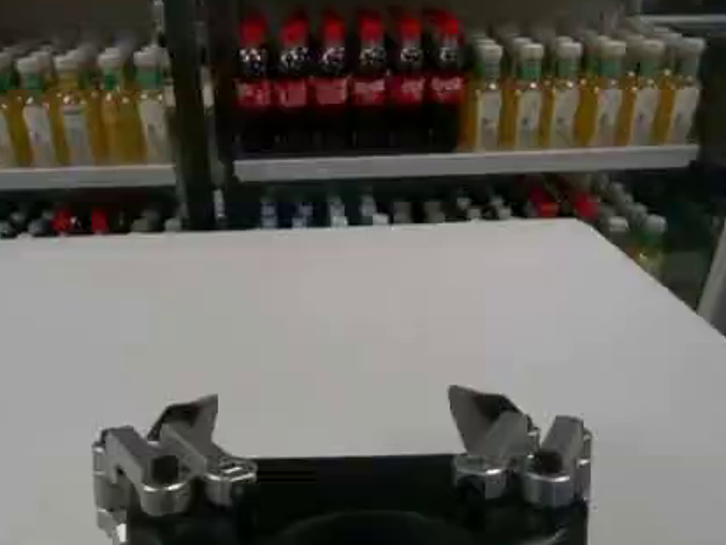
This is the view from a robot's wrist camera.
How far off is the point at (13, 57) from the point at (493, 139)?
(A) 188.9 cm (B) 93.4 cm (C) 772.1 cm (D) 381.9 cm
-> B
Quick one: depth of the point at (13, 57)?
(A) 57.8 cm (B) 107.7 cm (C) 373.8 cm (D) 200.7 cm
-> B
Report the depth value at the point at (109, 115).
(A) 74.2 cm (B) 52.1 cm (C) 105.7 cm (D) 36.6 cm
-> C
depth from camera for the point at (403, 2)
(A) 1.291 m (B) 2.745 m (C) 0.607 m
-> A
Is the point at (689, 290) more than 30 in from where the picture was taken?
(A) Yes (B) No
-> A
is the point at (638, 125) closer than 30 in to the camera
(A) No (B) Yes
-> A
